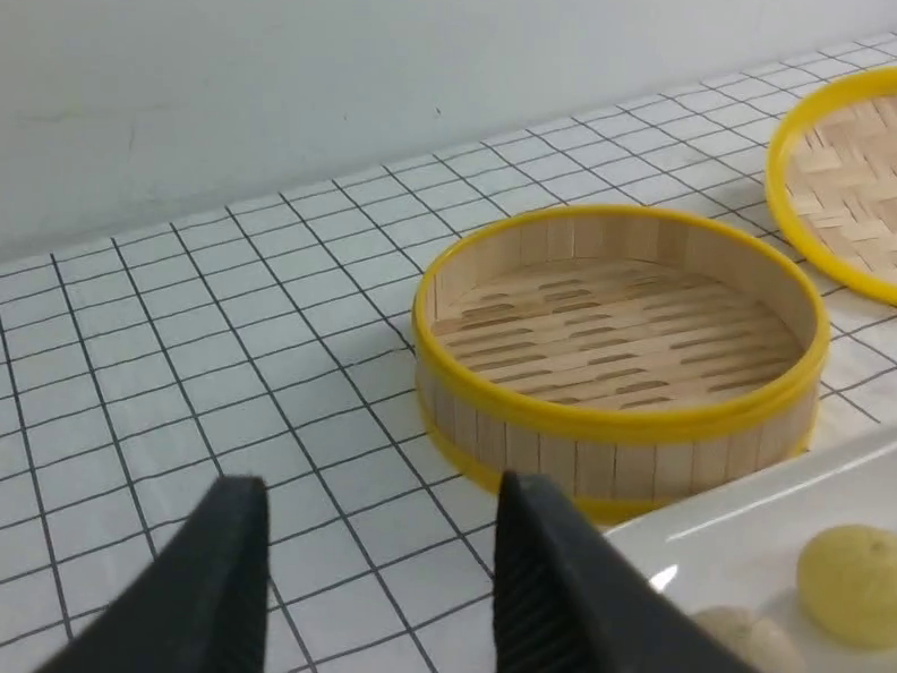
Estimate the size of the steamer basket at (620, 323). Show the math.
True span ≈ 20.5 cm
Opposite edges: (417, 364), (821, 364)
Span in pixels = 821 − 417 = 404 px
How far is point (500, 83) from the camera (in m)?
0.95
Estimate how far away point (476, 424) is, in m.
0.54
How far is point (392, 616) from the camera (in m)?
0.49
